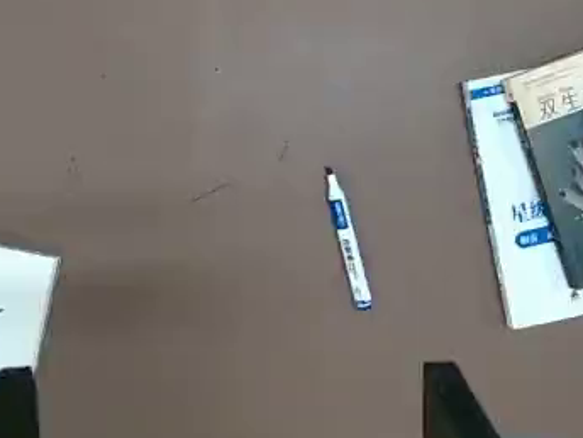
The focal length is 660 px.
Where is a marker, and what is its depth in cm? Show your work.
Location: (339, 206)
Endpoints: (329, 168), (364, 308)
Size in pixels = sqrt((364 - 329)**2 + (308 - 168)**2) = 144 px
Actual size ~ 13.4 cm
Depth = focal length * actual size / size in pixels = 660 * 13.4 / 144 = 61.4 cm
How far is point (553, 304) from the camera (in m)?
0.62
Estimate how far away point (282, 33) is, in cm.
60.9
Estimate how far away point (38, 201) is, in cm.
60.0
